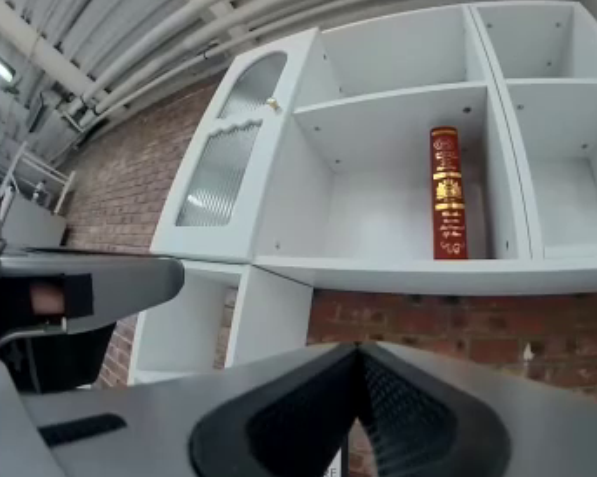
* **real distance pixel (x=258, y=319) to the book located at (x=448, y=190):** 14.7 inches
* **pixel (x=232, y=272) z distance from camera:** 17.4 inches
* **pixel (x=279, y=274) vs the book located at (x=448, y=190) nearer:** The book located at (x=448, y=190)
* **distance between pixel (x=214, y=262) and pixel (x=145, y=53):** 78.3 inches
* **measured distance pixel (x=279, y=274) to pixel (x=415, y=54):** 25.5 inches
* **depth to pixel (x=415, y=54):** 21.8 inches
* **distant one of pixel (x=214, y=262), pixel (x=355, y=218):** Pixel (x=355, y=218)
